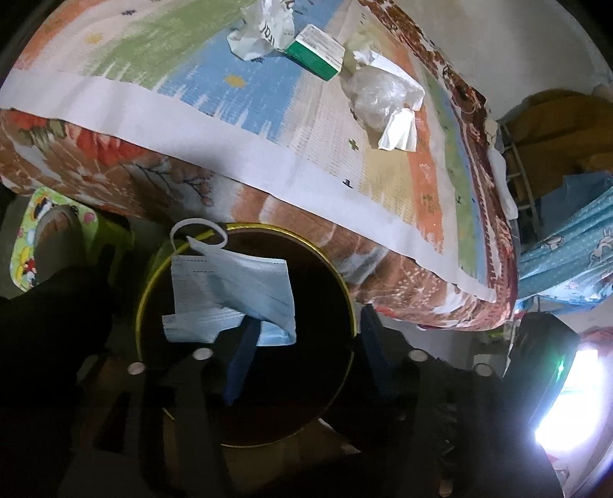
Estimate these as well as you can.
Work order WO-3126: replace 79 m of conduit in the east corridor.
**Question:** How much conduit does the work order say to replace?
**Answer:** The work order says to replace 79 m of conduit.

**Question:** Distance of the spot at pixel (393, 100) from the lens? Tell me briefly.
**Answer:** Looks like 237 mm.

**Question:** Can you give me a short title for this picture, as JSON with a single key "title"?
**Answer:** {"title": "Gripper Above a Face Mask in a Round Container"}

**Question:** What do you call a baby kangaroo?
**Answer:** A baby kangaroo is called a joey.

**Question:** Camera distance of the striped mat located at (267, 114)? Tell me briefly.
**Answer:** Roughly 186 mm from the viewpoint.

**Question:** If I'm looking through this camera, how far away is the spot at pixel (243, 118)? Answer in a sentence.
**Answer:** I'd estimate 173 mm.

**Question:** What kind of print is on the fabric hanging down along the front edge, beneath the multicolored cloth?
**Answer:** A floral print

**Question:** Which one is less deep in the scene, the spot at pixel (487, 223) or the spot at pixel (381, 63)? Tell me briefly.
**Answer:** Looks like the spot at pixel (381, 63).

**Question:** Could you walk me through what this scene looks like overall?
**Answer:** A gripper's dark fingers reach over a round, dark container with a yellowish rim, where a pale blue face mask is lying. Behind it is a surface covered with a floral fabric and a colorful cloth, with a small green and white box and some crumpled white and clear items on top. Fabrics hang at the right, near a very bright patch of light.

